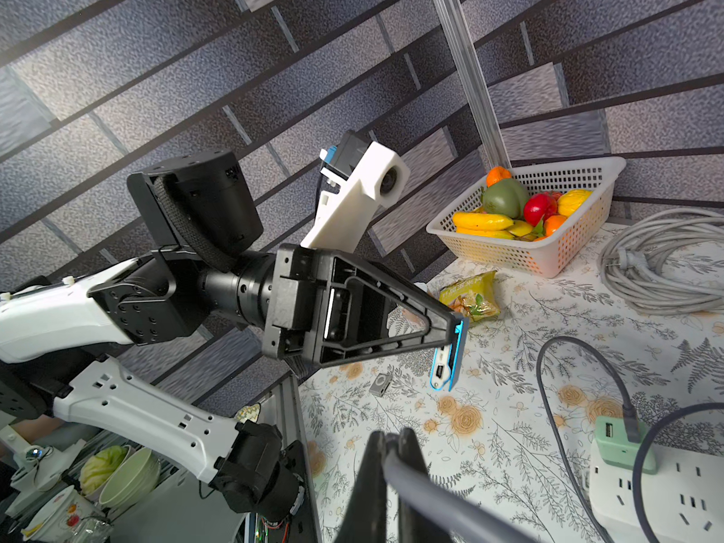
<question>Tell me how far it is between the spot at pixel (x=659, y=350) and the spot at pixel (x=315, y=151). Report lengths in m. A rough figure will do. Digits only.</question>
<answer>0.67</answer>
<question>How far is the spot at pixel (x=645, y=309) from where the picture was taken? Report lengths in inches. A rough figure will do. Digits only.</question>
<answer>15</answer>
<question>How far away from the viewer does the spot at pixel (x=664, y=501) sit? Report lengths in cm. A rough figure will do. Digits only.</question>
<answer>24</answer>
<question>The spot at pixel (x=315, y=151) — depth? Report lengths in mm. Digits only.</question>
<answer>674</answer>
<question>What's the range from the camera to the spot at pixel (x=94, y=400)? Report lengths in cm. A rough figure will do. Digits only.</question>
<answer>38</answer>
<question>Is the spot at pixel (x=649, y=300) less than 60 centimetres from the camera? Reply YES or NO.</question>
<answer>YES</answer>
